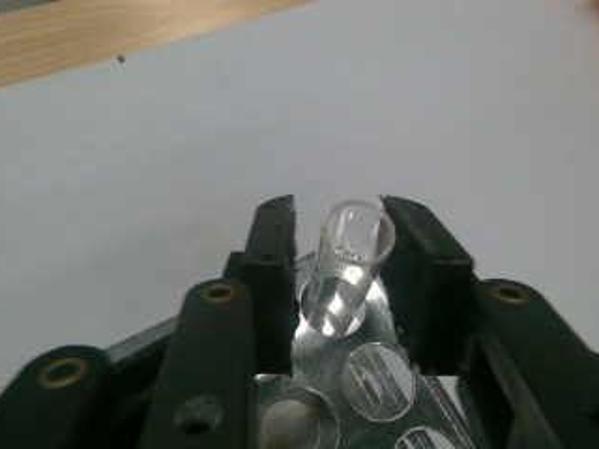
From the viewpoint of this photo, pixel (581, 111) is 10 in away.
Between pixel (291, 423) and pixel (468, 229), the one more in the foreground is pixel (291, 423).
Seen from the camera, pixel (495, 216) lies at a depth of 9 in.
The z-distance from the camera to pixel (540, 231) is 9 in.
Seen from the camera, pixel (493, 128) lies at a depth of 10 in.
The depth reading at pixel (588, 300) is 8 in.
